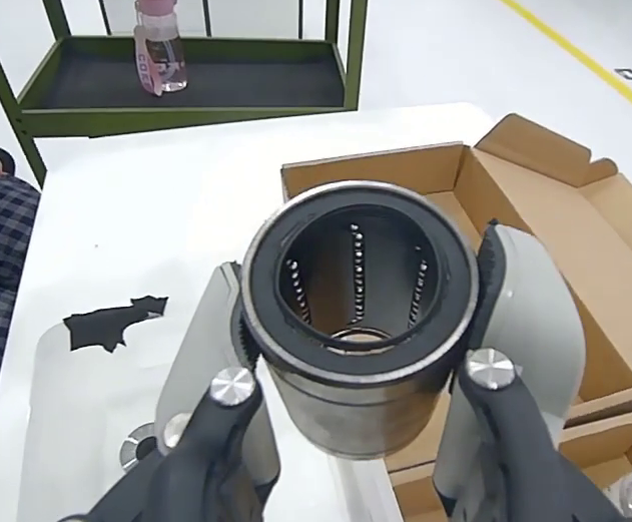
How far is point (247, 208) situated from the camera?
557 mm

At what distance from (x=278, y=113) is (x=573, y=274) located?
706 mm

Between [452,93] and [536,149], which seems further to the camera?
[452,93]

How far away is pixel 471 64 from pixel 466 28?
1.432 feet

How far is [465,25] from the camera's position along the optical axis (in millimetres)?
2481

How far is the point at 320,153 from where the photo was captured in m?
0.62

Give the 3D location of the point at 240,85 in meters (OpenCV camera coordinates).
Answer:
(-0.177, -0.400, 1.120)

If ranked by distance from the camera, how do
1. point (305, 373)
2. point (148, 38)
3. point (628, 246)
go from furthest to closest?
point (148, 38) → point (628, 246) → point (305, 373)

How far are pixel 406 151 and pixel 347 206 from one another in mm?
415

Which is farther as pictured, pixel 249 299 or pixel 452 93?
pixel 452 93

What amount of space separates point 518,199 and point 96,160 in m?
0.50

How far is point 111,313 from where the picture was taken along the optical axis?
33.8 centimetres

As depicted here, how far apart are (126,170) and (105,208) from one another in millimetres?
67

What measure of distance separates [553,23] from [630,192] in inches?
100.44

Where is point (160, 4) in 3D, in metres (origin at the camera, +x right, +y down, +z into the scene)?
(-0.321, -0.524, 1.011)

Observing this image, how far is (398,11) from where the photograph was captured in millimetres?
2574

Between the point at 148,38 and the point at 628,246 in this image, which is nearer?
the point at 628,246

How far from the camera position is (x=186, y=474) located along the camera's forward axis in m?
0.08

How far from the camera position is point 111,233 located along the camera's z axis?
1.751ft

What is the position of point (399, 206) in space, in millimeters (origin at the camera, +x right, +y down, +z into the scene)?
(20, -13, 118)

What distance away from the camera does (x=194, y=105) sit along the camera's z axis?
1068 mm

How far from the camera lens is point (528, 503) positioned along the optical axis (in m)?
0.06

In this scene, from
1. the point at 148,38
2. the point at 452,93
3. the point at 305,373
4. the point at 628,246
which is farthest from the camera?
the point at 452,93
